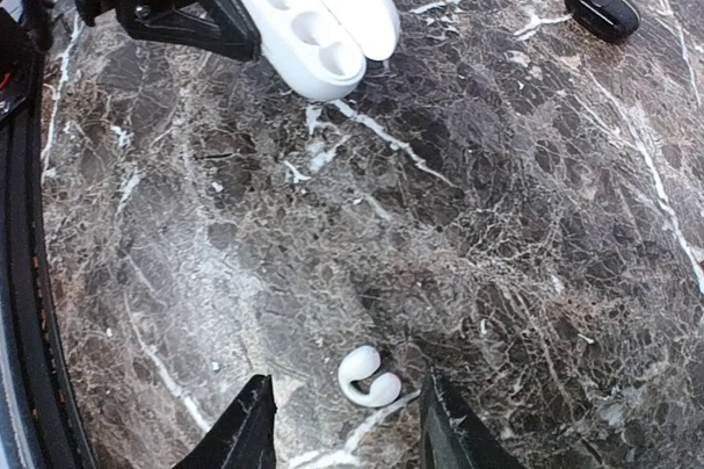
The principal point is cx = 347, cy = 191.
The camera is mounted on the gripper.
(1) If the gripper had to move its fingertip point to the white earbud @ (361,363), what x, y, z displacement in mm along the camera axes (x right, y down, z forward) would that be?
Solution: [6, 19, 59]
